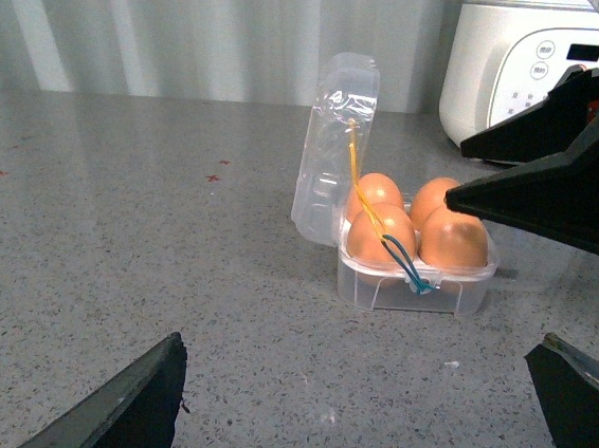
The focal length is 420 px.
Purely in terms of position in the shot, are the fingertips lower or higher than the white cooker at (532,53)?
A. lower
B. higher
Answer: A
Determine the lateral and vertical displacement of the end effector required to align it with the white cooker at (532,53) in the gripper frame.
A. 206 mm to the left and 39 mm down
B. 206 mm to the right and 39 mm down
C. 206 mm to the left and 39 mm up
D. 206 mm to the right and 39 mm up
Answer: D
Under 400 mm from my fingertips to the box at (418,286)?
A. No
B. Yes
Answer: B
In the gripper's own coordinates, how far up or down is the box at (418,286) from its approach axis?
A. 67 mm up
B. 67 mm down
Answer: B
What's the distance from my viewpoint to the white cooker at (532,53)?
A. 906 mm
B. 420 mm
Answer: B
